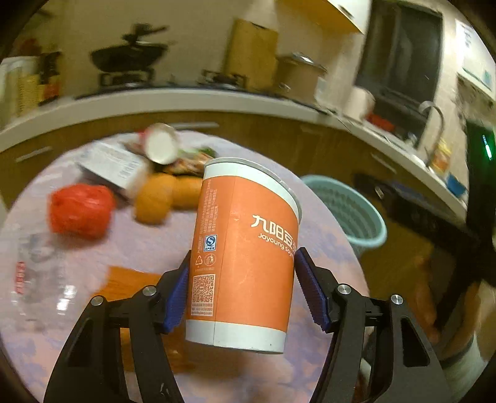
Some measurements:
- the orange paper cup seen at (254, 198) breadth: 2 inches
